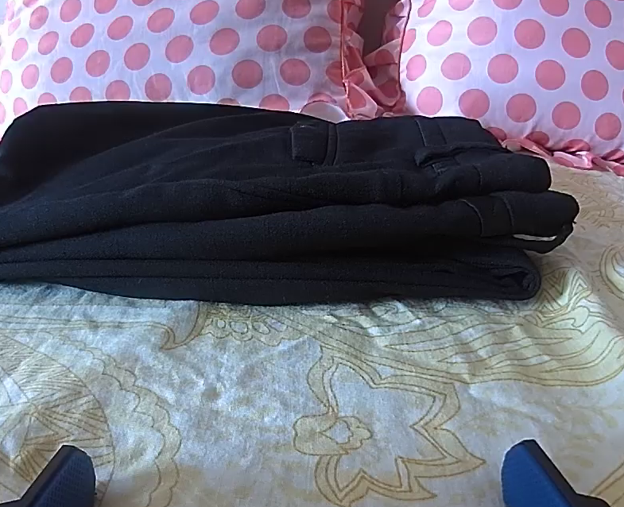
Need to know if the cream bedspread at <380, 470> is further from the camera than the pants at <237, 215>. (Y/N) N
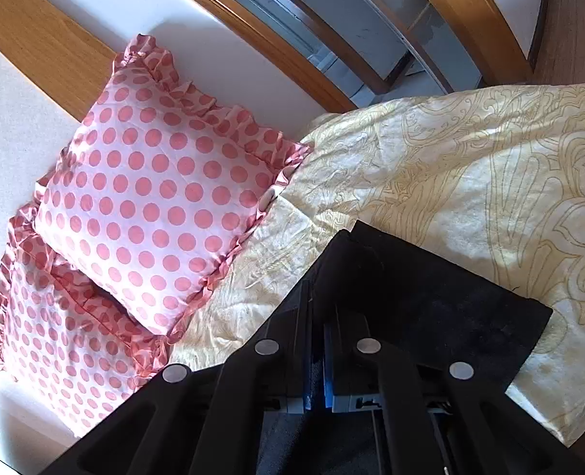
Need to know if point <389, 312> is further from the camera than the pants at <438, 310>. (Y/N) Y
